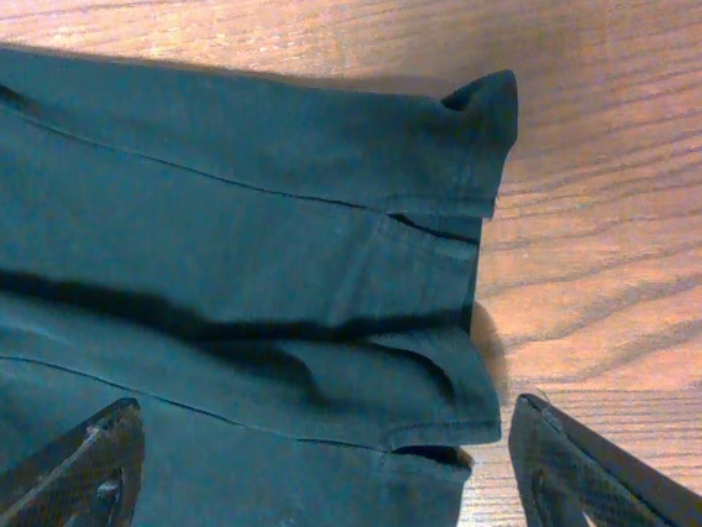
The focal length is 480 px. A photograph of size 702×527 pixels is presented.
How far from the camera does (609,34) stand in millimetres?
212

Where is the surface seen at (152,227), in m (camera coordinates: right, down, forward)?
(-0.103, -0.019, 0.240)

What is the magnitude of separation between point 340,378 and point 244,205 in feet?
0.314

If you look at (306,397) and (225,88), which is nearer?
(306,397)

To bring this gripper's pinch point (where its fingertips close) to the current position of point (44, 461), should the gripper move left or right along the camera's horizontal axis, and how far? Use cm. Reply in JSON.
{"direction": "left", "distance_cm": 3.8}

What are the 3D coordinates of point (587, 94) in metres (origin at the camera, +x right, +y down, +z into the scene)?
(0.104, -0.074, 0.214)

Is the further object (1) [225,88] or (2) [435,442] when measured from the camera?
(1) [225,88]

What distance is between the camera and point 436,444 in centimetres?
20.5

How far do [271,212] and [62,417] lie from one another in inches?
6.22

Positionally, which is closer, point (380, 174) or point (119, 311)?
point (380, 174)

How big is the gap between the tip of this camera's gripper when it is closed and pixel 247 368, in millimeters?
127

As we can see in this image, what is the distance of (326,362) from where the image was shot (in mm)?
213

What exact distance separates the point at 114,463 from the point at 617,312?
208 millimetres

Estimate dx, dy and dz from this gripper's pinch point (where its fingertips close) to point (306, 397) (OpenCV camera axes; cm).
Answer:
(-1.4, 2.4, 11.1)

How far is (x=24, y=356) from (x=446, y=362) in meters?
0.217

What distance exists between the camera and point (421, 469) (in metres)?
0.211

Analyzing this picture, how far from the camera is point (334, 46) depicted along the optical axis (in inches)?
8.91

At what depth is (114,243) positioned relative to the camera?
243mm

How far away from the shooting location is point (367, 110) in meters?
0.218

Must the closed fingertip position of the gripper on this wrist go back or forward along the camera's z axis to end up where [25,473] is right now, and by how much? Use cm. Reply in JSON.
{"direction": "back", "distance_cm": 3.3}

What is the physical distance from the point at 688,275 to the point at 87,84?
0.303 m

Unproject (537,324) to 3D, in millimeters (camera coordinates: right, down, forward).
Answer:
(84, 27, 219)

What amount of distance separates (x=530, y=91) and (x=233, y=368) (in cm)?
18.3

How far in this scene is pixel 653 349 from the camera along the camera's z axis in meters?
0.213

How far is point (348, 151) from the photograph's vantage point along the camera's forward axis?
0.730ft
